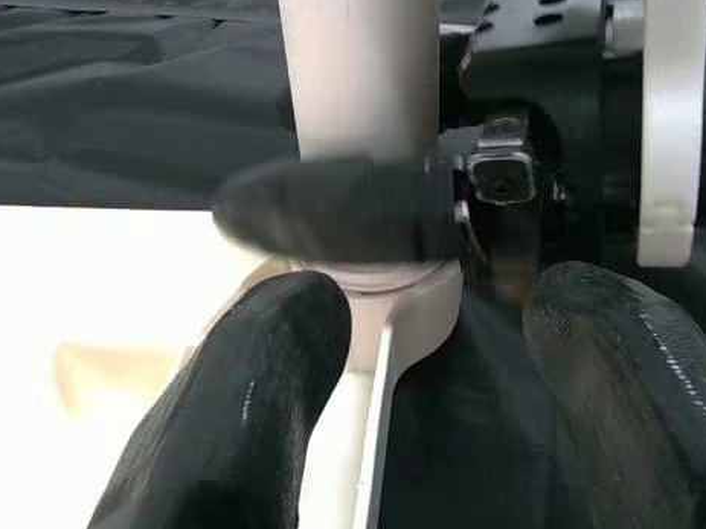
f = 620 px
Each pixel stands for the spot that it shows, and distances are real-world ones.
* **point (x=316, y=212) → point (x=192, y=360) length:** 6.7 cm
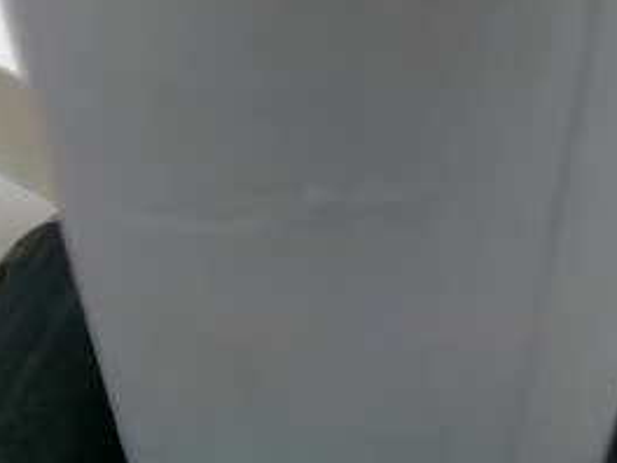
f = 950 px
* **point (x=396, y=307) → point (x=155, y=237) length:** 1.4 cm
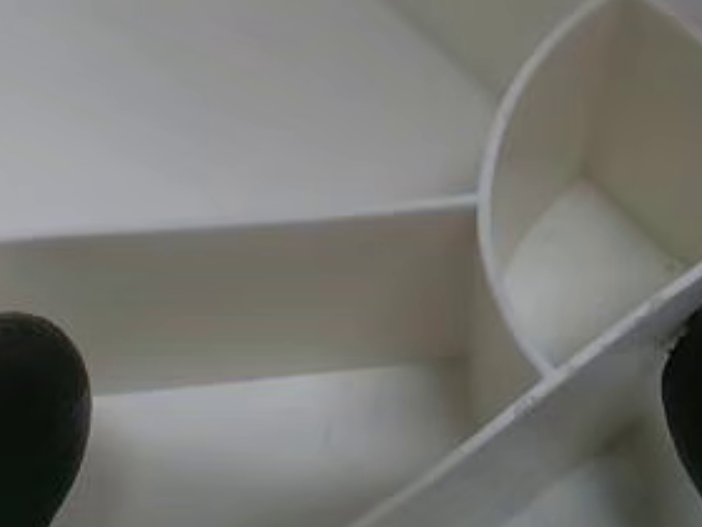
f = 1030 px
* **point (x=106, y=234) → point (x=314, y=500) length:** 3.7 cm
